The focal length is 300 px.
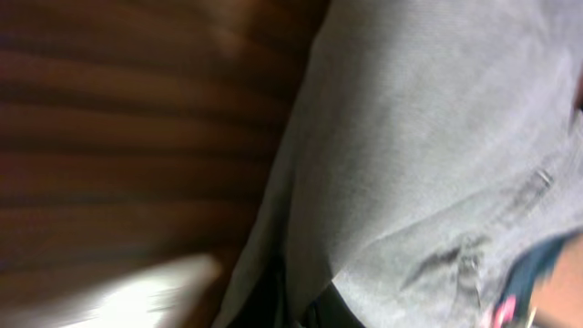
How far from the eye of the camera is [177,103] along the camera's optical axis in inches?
2.76

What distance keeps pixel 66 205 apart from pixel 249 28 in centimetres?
5.9

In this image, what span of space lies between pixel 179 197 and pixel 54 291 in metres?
0.034

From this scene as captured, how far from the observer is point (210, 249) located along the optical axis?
0.091 m

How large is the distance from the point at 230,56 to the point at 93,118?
3.4 cm

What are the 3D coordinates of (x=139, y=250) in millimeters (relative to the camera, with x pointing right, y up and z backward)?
(-40, -22, -77)

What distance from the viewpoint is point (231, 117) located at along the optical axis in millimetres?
81

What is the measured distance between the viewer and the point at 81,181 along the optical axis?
6.3cm

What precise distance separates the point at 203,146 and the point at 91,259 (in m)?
0.038

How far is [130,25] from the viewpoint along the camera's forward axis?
0.193 ft

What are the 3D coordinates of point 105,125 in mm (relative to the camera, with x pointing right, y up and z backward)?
(-40, 8, -62)

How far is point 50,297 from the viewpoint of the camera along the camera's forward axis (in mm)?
67

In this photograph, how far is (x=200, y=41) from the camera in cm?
6.8

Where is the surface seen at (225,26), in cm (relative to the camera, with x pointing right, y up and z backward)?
(-1.6, 3.3, -7.1)

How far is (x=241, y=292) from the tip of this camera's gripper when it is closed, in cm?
2.1

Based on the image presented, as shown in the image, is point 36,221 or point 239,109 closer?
point 36,221

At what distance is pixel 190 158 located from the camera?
0.253ft

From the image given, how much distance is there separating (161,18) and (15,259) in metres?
0.058

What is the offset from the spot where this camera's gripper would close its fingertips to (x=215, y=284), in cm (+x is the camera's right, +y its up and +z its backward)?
(-2.5, -0.6, -0.2)

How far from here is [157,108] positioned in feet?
0.222

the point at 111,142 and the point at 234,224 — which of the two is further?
the point at 234,224

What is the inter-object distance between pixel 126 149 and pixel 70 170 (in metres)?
0.011
